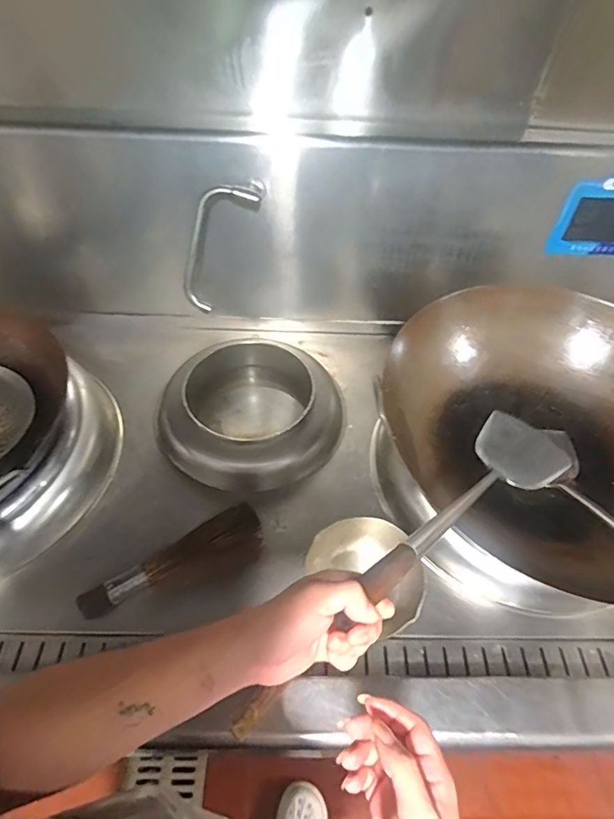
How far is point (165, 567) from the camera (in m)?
0.73
